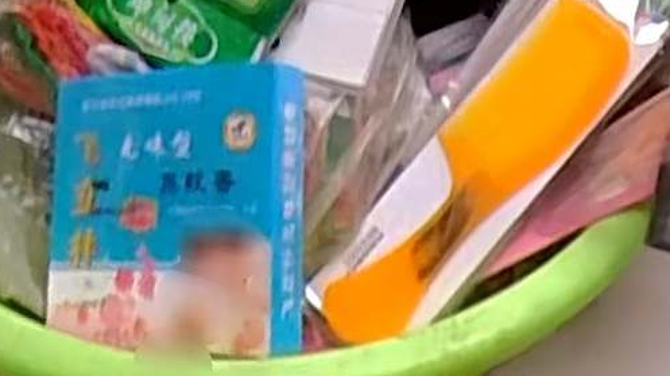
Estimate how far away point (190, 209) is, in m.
0.476
